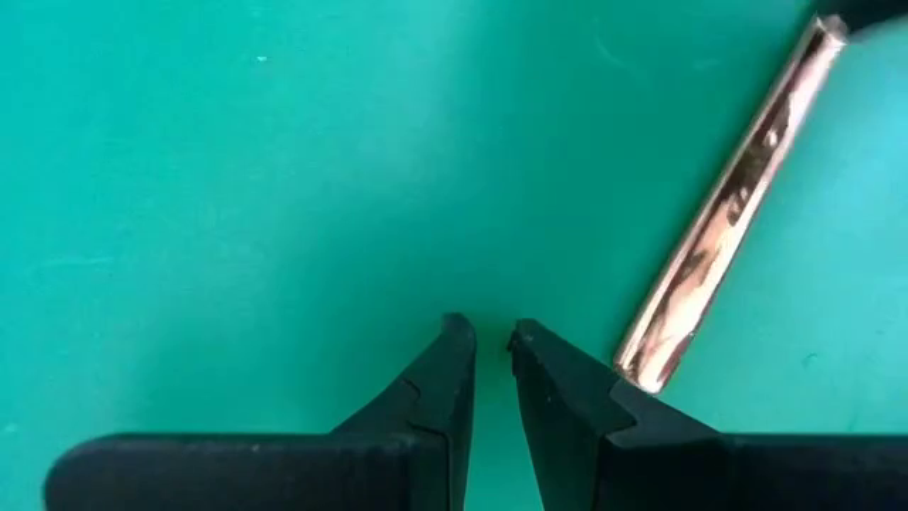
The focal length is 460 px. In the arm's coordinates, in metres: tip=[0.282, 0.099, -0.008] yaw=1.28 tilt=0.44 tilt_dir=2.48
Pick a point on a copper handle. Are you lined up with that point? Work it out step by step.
Copper handle: at (717, 213)
Spot straight below the gripper: (500, 340)
Offset right in the image ~ 0.054 m
Offset up in the image ~ 0.031 m
Image right, in the arm's axes = (cos(yaw), sin(yaw)) = (cos(1.28), sin(1.28)) = (0.287, 0.958)
Image up, in the arm's axes = (-sin(yaw), cos(yaw)) = (-0.958, 0.287)
Move = offset right * image right + offset up * image up = 0.054 * (0.287, 0.958) + 0.031 * (-0.958, 0.287) = (-0.014, 0.061) m
Goal = tip + move = (0.282, 0.099) + (-0.014, 0.061) = (0.268, 0.160) m
Length of the move = sqrt((-0.014)**2 + 0.061**2) = 0.063 m
Lined up (within 0.02 m)? 0.063 >= 0.02, so no
